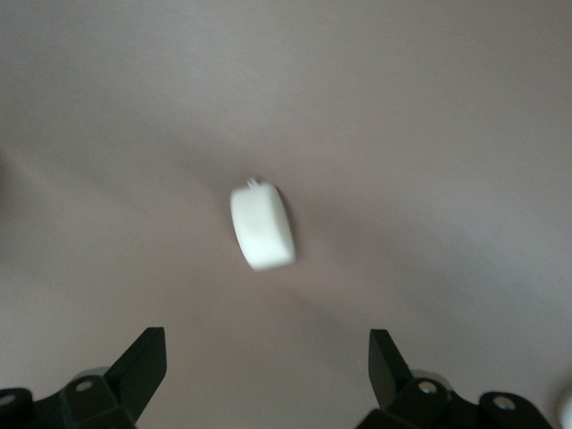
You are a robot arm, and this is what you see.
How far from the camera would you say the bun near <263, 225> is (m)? 0.254 meters
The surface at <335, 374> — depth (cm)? 31.4 centimeters
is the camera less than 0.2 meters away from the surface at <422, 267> no
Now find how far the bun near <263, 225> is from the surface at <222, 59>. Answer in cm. 13.2 centimeters
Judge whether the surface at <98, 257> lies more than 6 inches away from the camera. yes
